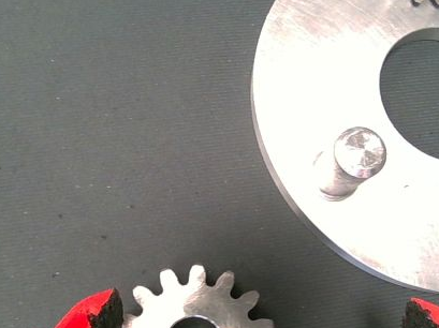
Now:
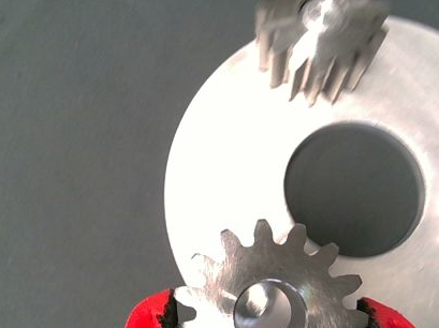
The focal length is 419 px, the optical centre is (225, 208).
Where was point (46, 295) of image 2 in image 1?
[101, 142]
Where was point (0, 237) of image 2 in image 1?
[58, 72]
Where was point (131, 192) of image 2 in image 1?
[214, 55]
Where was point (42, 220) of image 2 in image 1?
[110, 63]
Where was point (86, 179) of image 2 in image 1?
[166, 32]
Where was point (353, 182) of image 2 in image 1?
out of view
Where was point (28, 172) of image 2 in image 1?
[102, 11]
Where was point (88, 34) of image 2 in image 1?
out of view
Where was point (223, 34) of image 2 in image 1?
out of view
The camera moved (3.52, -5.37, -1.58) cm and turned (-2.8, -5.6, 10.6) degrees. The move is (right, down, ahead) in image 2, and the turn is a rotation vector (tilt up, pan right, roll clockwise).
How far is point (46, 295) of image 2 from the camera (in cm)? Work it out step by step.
Same point in image 1: (101, 142)
Lens distortion: small
Corrected for the turn = (101, 142) rotated by (2.8, 5.6, -10.6) degrees = (132, 143)
Disparity in y = 143 − 295 = -152 px
Pixels from centre = 143 − 208 = -65 px
Depth = (focal length × move down − pixels from centre × move ahead) / disparity = (419 × (-5.37) − (-65) × (-1.58)) / (-152) = (-2250.03 − 102.7) / (-152) = -2352.73 / (-152) = 15.5 cm
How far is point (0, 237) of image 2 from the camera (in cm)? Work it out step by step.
Same point in image 1: (58, 72)
Lens distortion: small
Corrected for the turn = (58, 72) rotated by (2.8, 5.6, -10.6) degrees = (78, 83)
Disparity in y = 83 − 237 = -154 px
Pixels from centre = 83 − 208 = -125 px
Depth = (focal length × move down − pixels from centre × move ahead) / disparity = (419 × (-5.37) − (-125) × (-1.58)) / (-154) = (-2250.03 − 197.5) / (-154) = -2447.53 / (-154) = 15.9 cm
